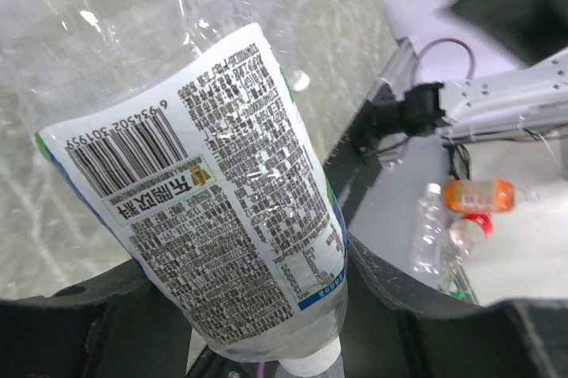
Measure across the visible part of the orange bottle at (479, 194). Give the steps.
Real size ≈ 8.1 cm
Edges: (479, 181), (479, 213)
Size in the image = 213 - 181 = 32 px
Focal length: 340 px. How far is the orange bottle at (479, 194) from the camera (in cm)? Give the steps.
Distance from the camera = focal length · real size / size in the image = 340 · 8.1 / 32 = 86.1 cm
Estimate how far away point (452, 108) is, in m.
0.545
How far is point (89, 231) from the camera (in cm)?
32.5
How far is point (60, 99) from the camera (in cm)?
6.7
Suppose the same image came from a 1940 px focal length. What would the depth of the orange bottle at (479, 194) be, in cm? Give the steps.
Distance from the camera = focal length · real size / size in the image = 1940 · 8.1 / 32 = 491.1 cm
